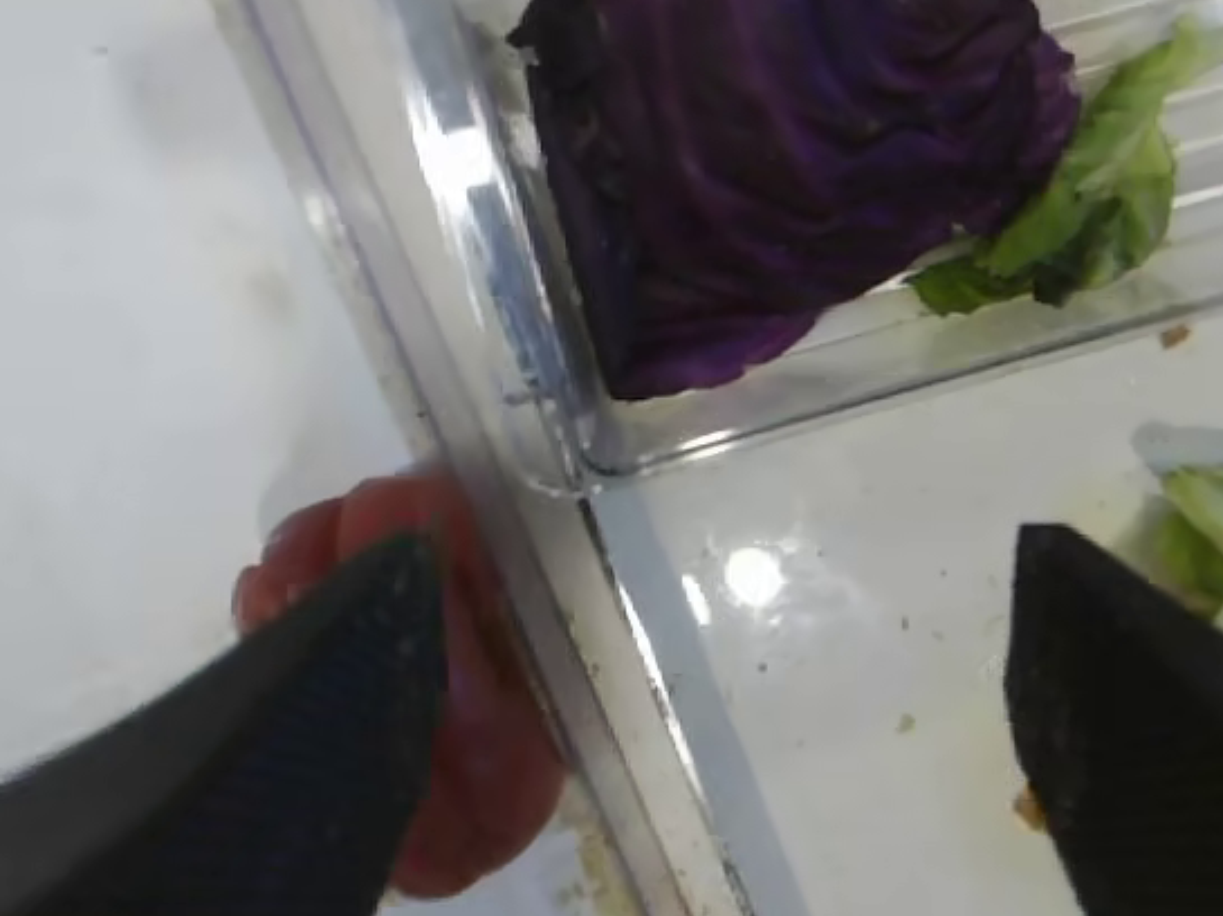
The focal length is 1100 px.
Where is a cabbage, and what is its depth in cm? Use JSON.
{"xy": [799, 77], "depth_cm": 19.9}
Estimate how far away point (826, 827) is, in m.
0.266
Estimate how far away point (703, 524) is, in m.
0.255
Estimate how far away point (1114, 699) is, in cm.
9.4
